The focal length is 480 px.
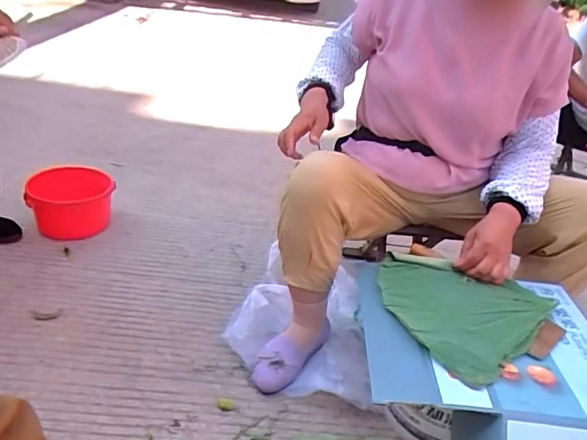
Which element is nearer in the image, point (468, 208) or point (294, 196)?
point (294, 196)

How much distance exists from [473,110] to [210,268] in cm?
77.0

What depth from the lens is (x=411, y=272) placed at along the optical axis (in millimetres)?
919

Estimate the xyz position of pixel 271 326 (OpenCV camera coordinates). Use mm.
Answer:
(-53, 254, 1132)

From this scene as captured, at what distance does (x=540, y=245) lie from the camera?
0.999 metres

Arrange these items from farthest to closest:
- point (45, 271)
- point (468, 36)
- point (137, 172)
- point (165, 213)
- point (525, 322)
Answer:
point (137, 172) → point (165, 213) → point (45, 271) → point (468, 36) → point (525, 322)

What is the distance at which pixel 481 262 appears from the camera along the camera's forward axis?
89.9 cm

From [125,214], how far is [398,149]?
889mm

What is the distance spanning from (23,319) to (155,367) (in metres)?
0.323

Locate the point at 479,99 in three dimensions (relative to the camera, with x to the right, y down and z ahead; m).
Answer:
(0.382, -0.247, 0.969)

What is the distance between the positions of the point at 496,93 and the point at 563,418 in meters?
0.613

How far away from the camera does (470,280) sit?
91.2 centimetres

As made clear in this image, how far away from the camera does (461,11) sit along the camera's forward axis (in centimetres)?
93.8

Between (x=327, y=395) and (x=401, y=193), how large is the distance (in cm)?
46.3

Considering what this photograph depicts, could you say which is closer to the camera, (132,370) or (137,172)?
(132,370)

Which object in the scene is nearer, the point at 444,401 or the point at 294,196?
the point at 444,401

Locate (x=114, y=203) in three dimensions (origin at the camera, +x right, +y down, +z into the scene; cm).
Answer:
(-57.3, -5.3, 153.1)

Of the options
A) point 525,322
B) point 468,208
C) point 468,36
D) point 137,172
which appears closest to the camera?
point 525,322

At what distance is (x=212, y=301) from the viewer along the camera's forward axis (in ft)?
3.897

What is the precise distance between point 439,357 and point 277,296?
52.7 centimetres

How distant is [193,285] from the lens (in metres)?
1.233

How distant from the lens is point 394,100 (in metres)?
1.046

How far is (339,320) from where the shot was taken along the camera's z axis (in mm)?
1148
